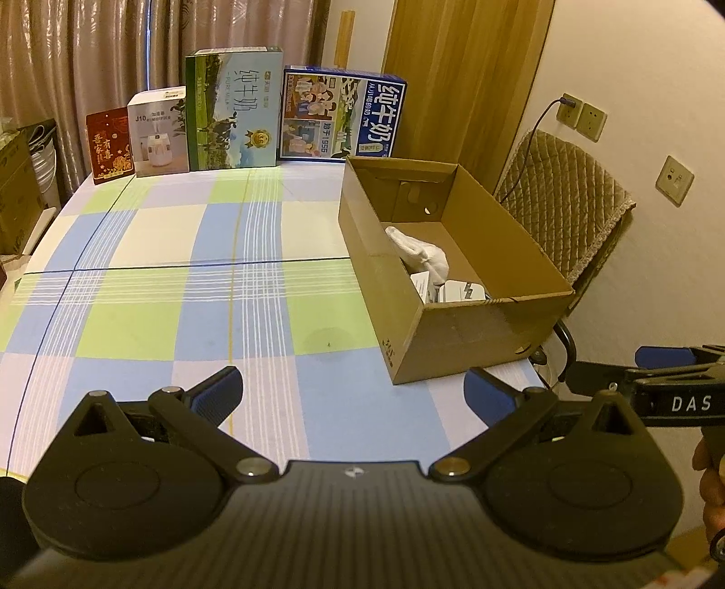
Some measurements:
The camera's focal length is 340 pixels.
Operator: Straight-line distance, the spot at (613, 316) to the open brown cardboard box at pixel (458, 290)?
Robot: ~0.613 m
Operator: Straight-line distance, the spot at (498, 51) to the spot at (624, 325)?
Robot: ~0.828 m
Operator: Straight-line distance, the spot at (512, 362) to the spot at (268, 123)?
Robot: ~0.653 m
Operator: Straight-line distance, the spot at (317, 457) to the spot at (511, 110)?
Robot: ~1.078 m
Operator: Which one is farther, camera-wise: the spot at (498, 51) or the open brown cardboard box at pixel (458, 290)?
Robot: the spot at (498, 51)
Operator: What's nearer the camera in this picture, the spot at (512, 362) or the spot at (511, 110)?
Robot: the spot at (512, 362)
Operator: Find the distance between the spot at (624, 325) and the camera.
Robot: ~0.658 m
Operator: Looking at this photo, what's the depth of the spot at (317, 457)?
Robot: ~0.302 m
